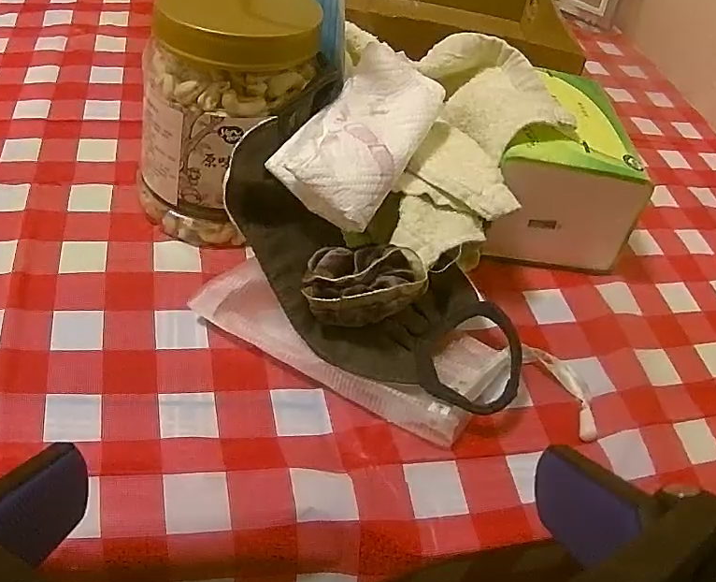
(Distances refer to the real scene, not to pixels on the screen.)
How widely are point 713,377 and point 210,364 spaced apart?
1.000ft

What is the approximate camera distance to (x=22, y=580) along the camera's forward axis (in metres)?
0.069

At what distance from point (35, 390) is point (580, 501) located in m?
0.273

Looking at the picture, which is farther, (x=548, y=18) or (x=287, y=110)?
(x=548, y=18)

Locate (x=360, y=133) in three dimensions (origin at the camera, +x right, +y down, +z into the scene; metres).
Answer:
(0.002, -0.083, 0.362)

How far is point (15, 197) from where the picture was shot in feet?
1.316

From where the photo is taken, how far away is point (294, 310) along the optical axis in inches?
13.91

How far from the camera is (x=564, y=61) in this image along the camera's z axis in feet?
1.814

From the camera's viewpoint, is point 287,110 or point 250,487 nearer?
point 250,487

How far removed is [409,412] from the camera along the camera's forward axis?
13.15 inches

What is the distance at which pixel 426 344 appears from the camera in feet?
1.139

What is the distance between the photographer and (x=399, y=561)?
28.5 centimetres

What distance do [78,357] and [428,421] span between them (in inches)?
6.96

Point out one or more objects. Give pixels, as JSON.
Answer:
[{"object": "clear plastic packet", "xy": [331, 370]}]

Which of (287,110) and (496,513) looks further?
(287,110)

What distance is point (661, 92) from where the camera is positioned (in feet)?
2.260

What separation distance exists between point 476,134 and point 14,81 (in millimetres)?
363

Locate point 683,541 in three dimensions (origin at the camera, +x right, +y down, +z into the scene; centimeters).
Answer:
(4.3, 3.3, 8.0)
